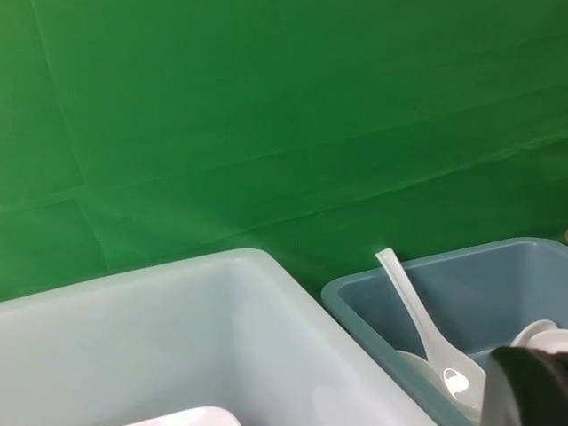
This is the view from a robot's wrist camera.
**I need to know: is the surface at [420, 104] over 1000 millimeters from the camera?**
No

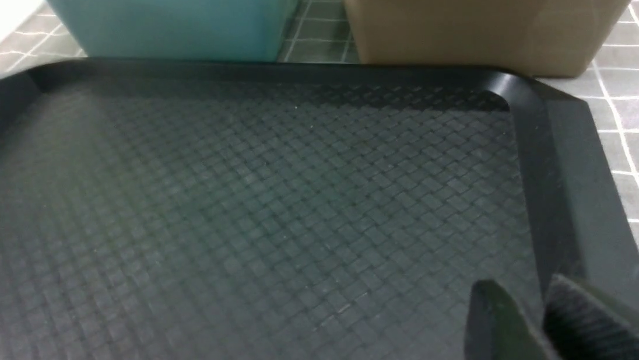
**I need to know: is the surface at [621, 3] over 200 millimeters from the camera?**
Yes

